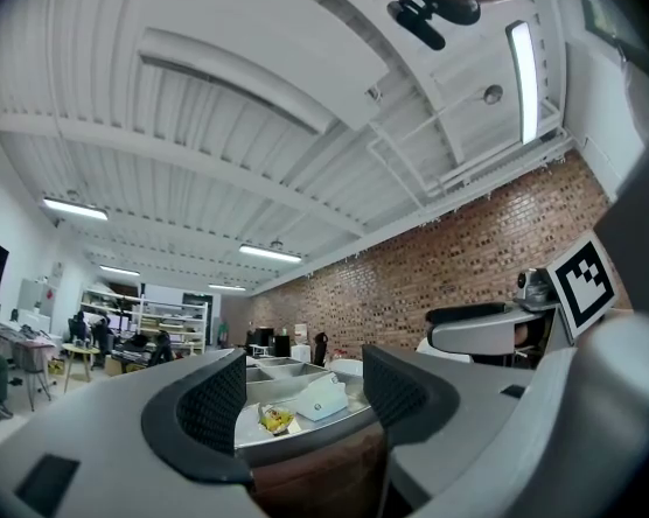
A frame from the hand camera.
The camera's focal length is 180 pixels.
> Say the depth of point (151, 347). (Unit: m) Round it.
1.49 m
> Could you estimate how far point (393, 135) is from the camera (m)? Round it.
1.59 m
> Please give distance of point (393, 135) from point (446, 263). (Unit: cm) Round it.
177 cm
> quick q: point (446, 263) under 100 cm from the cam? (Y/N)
N
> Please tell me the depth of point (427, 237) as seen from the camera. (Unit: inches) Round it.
99 in
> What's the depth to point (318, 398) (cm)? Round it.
40 cm
